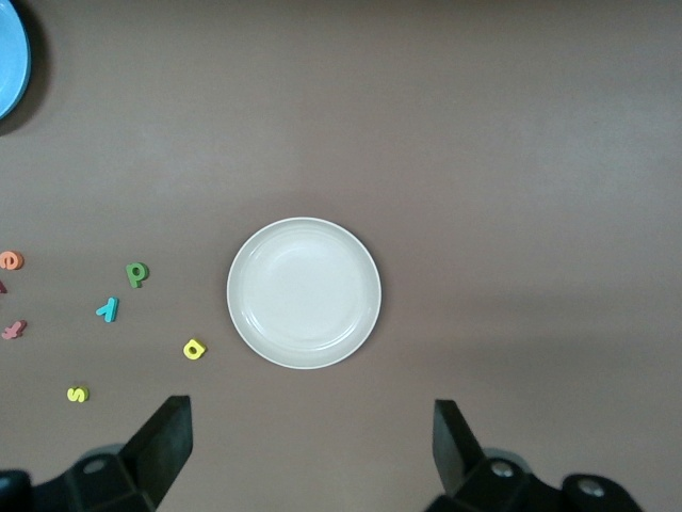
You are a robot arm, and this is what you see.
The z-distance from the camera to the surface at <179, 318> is five hundred sixty-five millimetres.
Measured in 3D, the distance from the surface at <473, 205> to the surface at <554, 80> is one hundred eighty-four millimetres.
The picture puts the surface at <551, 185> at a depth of five hundred twenty-eight millimetres.
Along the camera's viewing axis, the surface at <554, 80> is five hundred fifteen millimetres out.
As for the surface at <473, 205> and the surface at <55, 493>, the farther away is the surface at <473, 205>.
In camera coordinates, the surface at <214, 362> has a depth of five hundred seventy millimetres.
